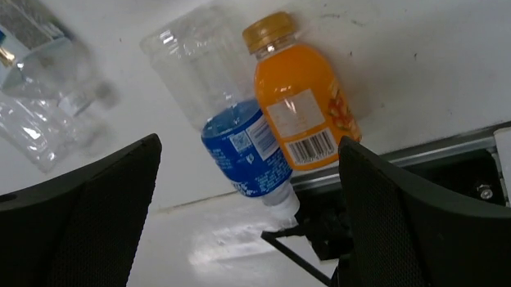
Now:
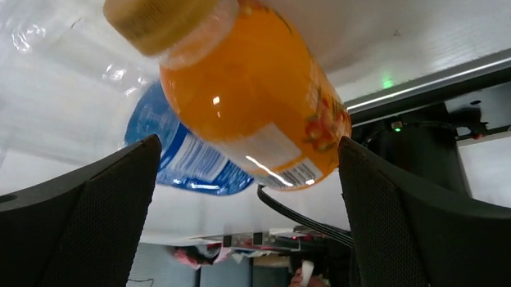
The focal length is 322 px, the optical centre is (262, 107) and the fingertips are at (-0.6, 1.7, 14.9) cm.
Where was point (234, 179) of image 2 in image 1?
[275, 170]
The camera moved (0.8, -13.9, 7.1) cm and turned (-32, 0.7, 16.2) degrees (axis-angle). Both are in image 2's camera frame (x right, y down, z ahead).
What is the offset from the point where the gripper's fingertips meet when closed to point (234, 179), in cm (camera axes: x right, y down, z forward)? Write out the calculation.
Same point in image 1: (275, 170)
Lens distortion: small
With the camera's turn undone = (275, 170) rotated by (32, -0.7, -16.2) degrees = (263, -20)
Shift in y = -20 - 179 = -199 px
Pixels from centre = -20 - 107 = -127 px
Depth = (focal length · move down - pixels from centre · move ahead) / shift = (322 · (-13.9) - (-127) · 7.1) / (-199) = (-4475.8 - (-901.7)) / (-199) = -3574.1 / (-199) = 18.0 cm
Right of the camera = (x - centre x) · depth / focal length = (234 - 262) · 18.0 / 322 = -1.6 cm
Down from the camera = (y - centre y) · depth / focal length = (179 - 107) · 18.0 / 322 = 4.0 cm
Offset = (right, down, depth) - fingertips = (-1.6, 4.0, 18.0) - (-0.6, 1.7, 14.9) = (-1.0, 2.3, 3.1) cm
Between the fingers? no
